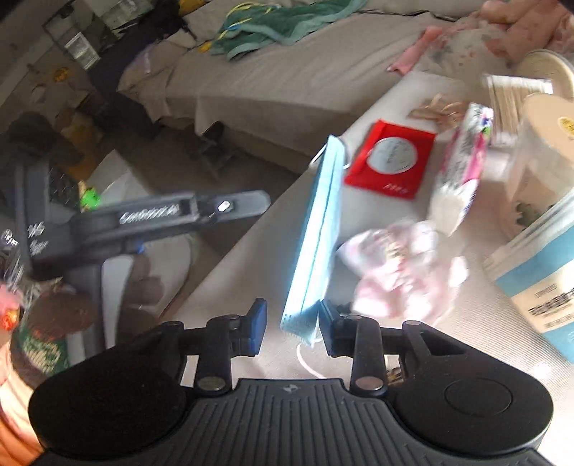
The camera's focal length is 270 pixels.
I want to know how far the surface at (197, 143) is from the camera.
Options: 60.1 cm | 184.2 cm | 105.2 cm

105.2 cm

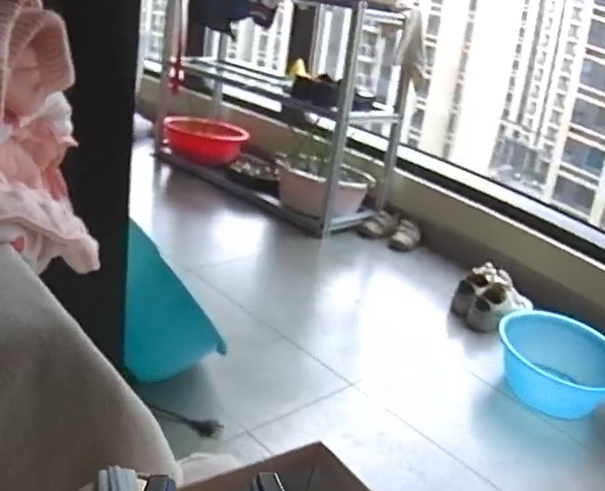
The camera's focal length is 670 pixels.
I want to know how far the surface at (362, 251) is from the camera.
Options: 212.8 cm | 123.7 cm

212.8 cm

